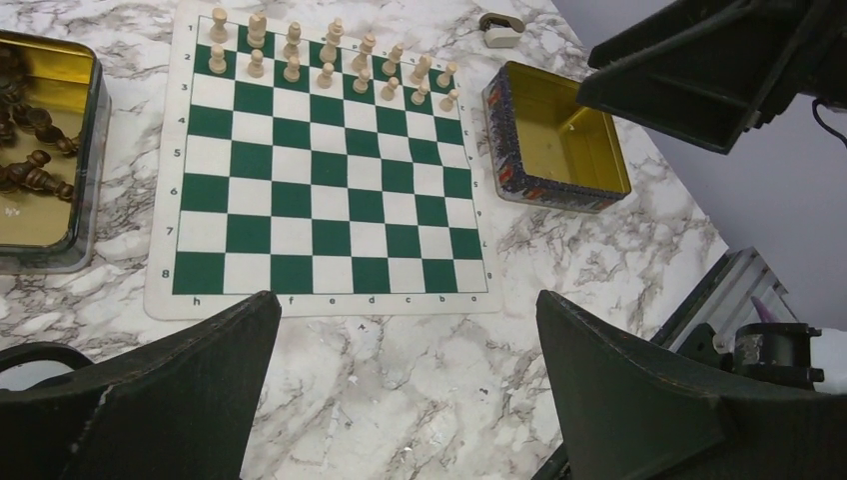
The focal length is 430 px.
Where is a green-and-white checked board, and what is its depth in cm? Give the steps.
Position in the image: (319, 209)
Edges: (160, 160), (476, 153)
Apparent size = √((476 - 160)² + (160 - 153)²) = 316 px
Physical size ≈ 33.4 cm
Distance from the camera = focal length · physical size / apparent size = 430 · 33.4 / 316 = 45.4 cm
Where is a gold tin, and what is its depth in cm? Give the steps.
Position in the image: (45, 220)
Edges: (55, 39), (55, 272)
Apparent size = 272 - 39 = 233 px
Physical size ≈ 17.7 cm
Distance from the camera = focal length · physical size / apparent size = 430 · 17.7 / 233 = 32.7 cm
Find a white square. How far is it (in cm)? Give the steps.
Position in the image: (248, 190)
Edges: (248, 214), (251, 179)
Apparent size = √((251 - 248)² + (214 - 179)²) = 35 px
Physical size ≈ 3.4 cm
Distance from the camera = focal length · physical size / apparent size = 430 · 3.4 / 35 = 41.8 cm
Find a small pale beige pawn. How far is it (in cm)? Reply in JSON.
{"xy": [390, 89], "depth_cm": 49.6}
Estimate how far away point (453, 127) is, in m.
0.534
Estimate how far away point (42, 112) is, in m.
0.320
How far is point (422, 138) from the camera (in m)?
0.506
